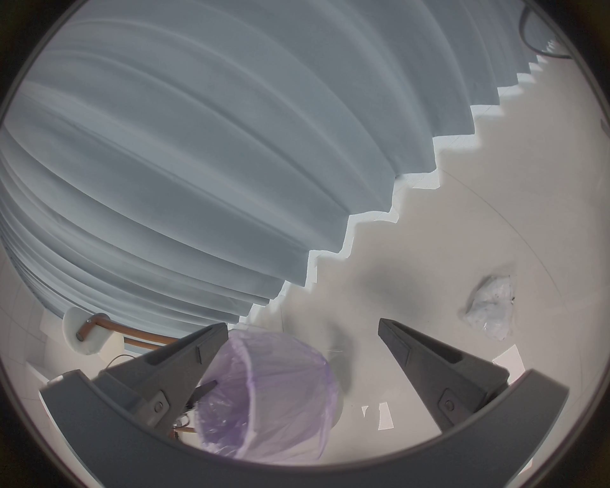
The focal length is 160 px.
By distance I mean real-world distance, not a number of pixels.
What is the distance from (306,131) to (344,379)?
618mm

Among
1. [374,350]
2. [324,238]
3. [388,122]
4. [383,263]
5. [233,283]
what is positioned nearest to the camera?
[388,122]

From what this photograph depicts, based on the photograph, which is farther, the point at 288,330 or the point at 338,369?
the point at 288,330

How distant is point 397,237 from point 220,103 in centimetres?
55.4

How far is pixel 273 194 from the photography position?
0.39 meters

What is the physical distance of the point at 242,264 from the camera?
469mm

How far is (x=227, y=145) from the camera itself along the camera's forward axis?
315mm

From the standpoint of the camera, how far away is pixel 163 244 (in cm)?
42.7

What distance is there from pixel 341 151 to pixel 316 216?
202 mm

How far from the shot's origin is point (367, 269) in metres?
0.47

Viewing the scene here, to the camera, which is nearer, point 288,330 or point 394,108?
point 394,108

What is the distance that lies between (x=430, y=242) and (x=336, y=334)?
370 mm

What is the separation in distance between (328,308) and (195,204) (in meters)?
0.52

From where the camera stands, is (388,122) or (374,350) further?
(374,350)

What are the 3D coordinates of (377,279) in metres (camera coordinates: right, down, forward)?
(0.208, 0.101, 0.436)

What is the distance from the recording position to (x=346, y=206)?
20.77 inches

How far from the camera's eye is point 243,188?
0.34 m

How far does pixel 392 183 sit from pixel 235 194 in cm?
44.6

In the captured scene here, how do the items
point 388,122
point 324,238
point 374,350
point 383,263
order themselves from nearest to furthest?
1. point 388,122
2. point 374,350
3. point 383,263
4. point 324,238

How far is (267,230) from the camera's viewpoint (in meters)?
0.55

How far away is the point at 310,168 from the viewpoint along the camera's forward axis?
15.71 inches

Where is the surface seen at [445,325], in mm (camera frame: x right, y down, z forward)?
(307, 176, 263)

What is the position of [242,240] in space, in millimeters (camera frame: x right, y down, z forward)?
(-189, -12, 483)
